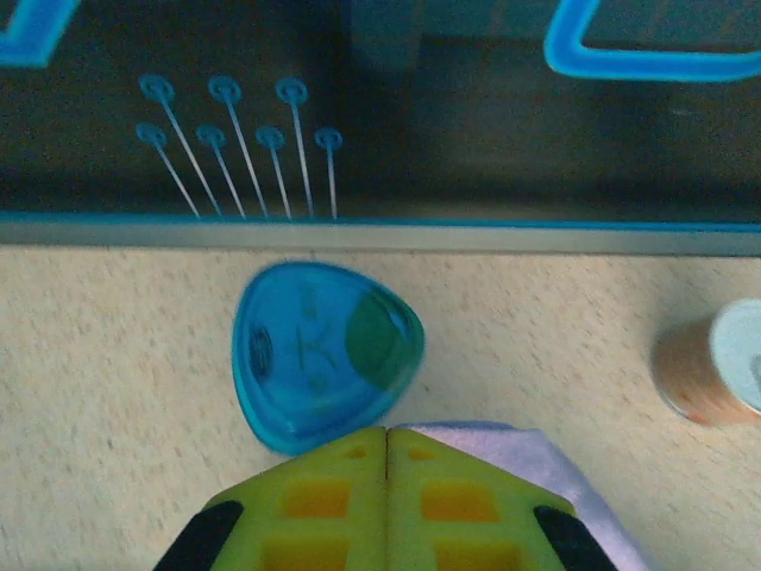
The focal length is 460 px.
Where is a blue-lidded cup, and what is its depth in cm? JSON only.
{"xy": [325, 353], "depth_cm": 23.1}
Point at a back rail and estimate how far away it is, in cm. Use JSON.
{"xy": [381, 233], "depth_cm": 37.3}
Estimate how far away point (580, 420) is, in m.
0.321
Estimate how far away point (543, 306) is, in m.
0.350
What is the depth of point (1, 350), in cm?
31.9
